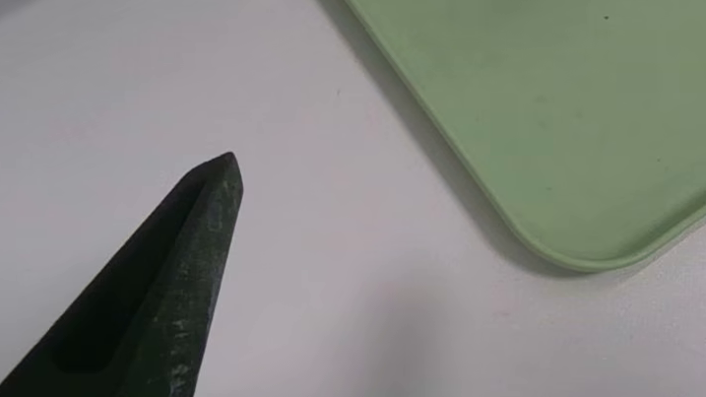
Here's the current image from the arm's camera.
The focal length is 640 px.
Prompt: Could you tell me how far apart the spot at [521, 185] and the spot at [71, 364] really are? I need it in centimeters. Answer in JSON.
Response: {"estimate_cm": 18.1}

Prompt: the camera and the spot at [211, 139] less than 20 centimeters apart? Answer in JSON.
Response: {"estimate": false}

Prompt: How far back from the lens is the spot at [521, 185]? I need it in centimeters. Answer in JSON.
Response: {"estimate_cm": 22.9}

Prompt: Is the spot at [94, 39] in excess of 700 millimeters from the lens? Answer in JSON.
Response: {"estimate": false}

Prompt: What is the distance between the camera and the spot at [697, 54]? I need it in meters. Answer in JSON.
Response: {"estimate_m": 0.240}

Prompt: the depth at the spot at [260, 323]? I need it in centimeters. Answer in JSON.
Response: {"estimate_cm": 22.5}

